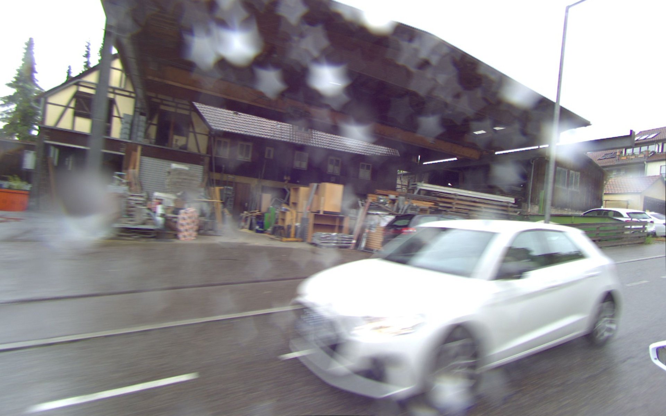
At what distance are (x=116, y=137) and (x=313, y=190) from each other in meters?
11.7

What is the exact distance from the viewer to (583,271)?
374 cm

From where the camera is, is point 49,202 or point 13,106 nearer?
point 49,202

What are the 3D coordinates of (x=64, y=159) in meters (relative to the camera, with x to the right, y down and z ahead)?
(-17.92, -3.21, 22.59)

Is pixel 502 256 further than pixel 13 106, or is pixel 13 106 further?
pixel 13 106

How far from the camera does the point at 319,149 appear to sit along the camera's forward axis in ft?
85.3

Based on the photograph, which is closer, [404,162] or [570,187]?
[570,187]

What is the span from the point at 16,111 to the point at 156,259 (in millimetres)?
29855

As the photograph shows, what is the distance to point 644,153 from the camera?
39.8m

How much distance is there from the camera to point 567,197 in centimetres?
2268

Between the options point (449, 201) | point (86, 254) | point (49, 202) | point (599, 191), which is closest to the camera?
point (86, 254)

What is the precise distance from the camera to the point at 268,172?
24.9 metres

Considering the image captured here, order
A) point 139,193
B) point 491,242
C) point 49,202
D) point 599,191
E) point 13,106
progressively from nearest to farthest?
point 491,242
point 139,193
point 49,202
point 599,191
point 13,106

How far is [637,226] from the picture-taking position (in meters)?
15.6

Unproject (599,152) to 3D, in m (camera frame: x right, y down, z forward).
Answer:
(35.94, -7.55, 46.48)

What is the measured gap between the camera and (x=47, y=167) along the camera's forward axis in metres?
18.1

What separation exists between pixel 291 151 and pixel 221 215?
27.9 ft

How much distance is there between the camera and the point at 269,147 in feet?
82.0

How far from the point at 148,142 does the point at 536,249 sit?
20800mm

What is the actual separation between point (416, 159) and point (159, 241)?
25.1m

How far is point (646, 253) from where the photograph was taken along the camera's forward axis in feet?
38.7

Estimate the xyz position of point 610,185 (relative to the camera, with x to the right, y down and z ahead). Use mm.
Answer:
(21258, -1853, 26382)

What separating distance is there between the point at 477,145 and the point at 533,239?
73.9ft
